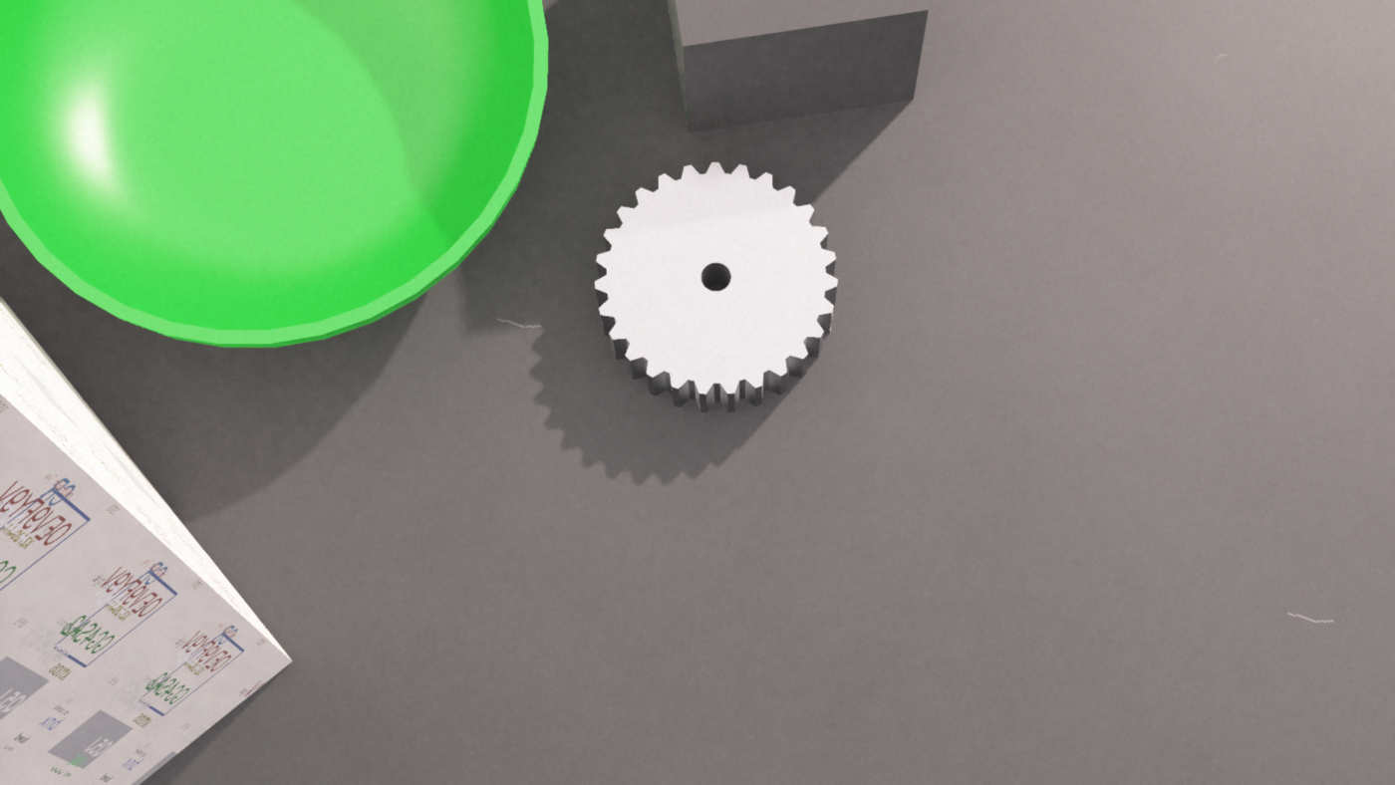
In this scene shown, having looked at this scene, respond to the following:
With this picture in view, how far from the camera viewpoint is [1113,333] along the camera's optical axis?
1.946 feet

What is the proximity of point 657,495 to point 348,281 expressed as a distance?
0.277ft

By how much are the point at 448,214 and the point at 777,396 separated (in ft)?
0.277

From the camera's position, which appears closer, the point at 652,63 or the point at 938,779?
the point at 938,779

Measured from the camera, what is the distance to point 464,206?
58.8cm

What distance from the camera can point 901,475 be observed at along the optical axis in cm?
58.6

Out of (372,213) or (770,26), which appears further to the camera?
(372,213)

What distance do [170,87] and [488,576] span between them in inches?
5.40

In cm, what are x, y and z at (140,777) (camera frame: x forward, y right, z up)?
(56.7, -12.0, -8.3)

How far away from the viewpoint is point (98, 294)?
1.849 feet

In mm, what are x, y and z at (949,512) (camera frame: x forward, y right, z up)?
(583, 56, -27)

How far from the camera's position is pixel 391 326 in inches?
23.49

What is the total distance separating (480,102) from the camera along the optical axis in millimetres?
598

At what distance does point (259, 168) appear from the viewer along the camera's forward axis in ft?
1.977

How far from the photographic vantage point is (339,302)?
58.3 centimetres

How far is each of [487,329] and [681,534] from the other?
0.213 ft

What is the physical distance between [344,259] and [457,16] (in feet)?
0.205

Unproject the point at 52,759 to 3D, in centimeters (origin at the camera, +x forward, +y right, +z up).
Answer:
(50.9, -12.5, -7.1)

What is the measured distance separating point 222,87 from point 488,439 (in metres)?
0.104

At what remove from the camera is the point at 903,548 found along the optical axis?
582 mm
